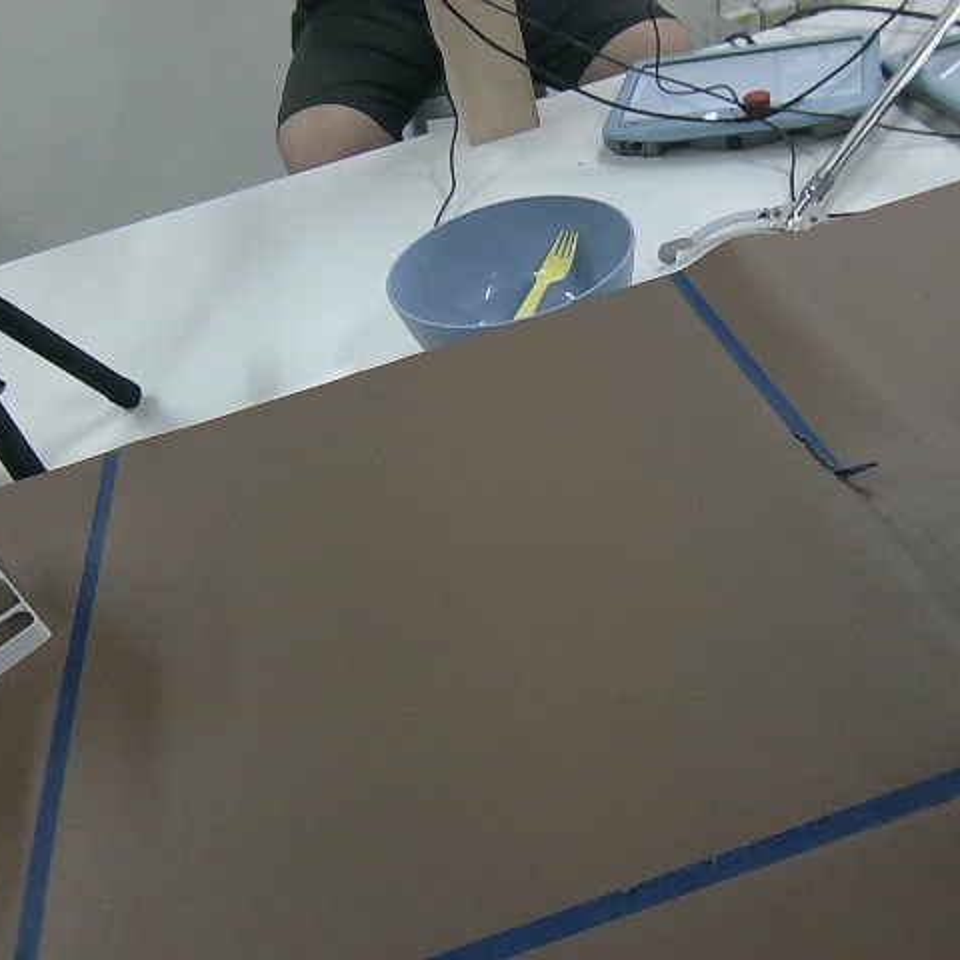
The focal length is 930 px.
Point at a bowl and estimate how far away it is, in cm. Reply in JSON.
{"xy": [459, 285], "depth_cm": 76.8}
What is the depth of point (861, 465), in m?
0.463
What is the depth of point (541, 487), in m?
0.507
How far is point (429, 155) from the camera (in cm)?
114.7
